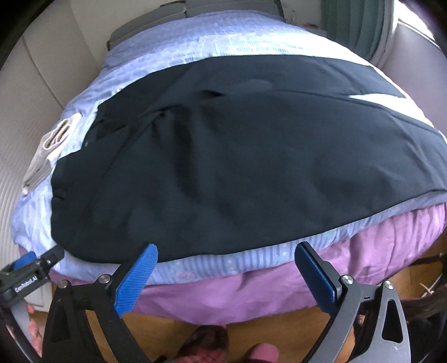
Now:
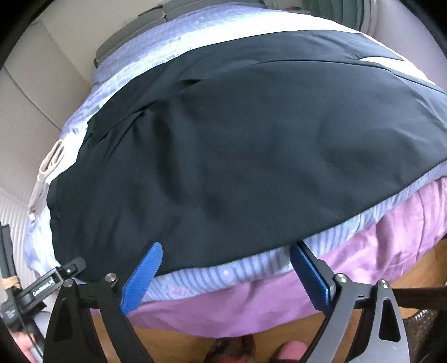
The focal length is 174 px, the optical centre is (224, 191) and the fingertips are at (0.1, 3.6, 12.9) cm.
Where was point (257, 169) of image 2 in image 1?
[263, 184]
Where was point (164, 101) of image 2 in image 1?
[186, 108]
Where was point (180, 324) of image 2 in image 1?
[175, 308]
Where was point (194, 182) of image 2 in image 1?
[210, 187]
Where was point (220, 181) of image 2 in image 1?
[232, 189]
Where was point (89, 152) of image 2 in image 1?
[102, 139]
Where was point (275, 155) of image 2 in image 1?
[278, 176]
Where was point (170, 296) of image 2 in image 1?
[174, 280]
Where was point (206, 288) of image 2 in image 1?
[209, 274]
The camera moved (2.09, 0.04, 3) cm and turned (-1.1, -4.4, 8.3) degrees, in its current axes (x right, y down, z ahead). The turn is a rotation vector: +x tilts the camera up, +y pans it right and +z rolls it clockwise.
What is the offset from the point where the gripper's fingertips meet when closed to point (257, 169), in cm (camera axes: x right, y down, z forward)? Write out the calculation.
Same point in image 1: (263, 184)
Lens distortion: small
With the camera's turn undone = (263, 184) rotated by (1.1, 4.4, -8.3) degrees = (276, 174)
Disparity in x = 276 - 257 = 19 px
Pixels from centre = 276 - 224 = 52 px
Depth = (focal length × move right - pixels from centre × move ahead) / disparity = (174 × 2.09 - 52 × 3) / 19 = (363.66 - 156) / 19 = 207.66 / 19 = 10.9 cm
Right of the camera = (x - centre x) × depth / focal length = (257 - 224) × 10.9 / 174 = 2.1 cm
Down from the camera = (y - centre y) × depth / focal length = (169 - 191) × 10.9 / 174 = -1.4 cm
From the fingertips = (right, down, depth) - fingertips = (2.1, -1.4, 10.9) - (0.1, 3.6, 12.9) = (2.0, -5.0, -2.0) cm
Is that point where the fingertips would close? no
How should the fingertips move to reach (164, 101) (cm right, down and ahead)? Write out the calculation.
Same point in image 1: (186, 108)
Lens distortion: too large to triangulate
Depth by eye ≈ 17.7 cm
Right of the camera ≈ -7.2 cm
Down from the camera ≈ -10.7 cm
From the fingertips = (right, down, depth) - fingertips = (-7.2, -10.7, 17.7) - (0.1, 3.6, 12.9) = (-7.3, -14.3, 4.8) cm
Is that point where the fingertips would close? no
